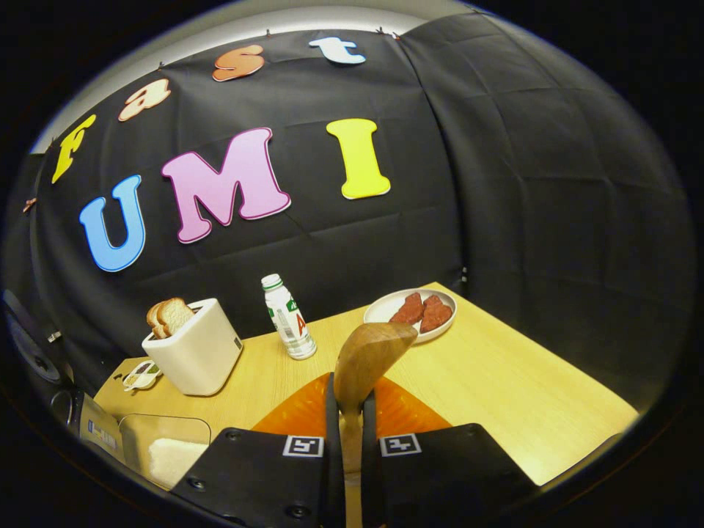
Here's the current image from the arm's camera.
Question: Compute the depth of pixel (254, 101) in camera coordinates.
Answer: Close to 0.549 m.

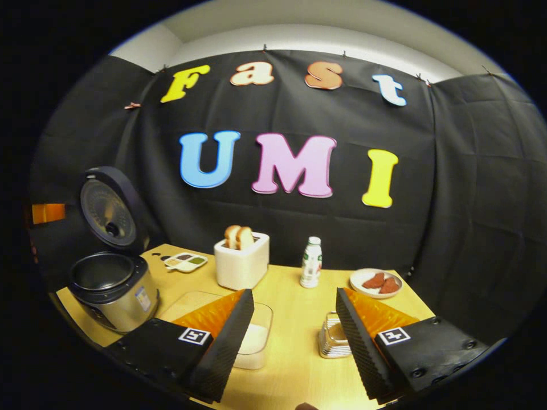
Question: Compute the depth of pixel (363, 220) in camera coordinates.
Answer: Close to 0.787 m.

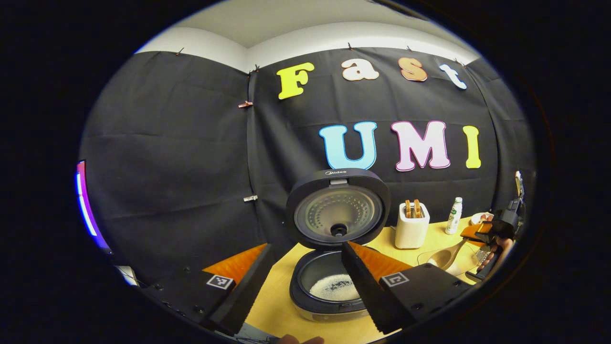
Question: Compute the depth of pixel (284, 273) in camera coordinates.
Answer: Close to 0.452 m.

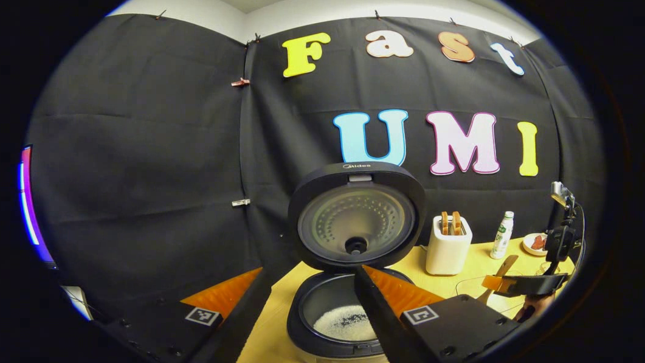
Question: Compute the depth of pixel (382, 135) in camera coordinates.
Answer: Close to 0.769 m.

